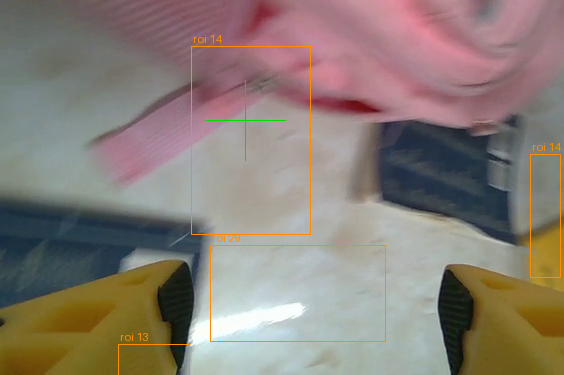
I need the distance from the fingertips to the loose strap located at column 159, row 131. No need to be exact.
The loose strap located at column 159, row 131 is 15cm away.

